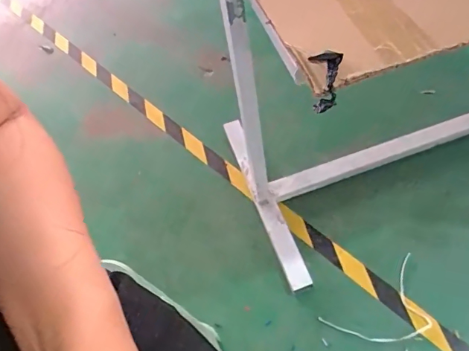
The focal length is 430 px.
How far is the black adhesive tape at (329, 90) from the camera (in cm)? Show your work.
Endpoints: (323, 52), (329, 109)
Real span ≈ 6.0 cm
Apparent span = √((329 − 323)² + (109 − 52)²) = 57 px
Distance from the camera = focal length × real span ÷ apparent span = 430 × 6.0 ÷ 57 = 45.3 cm
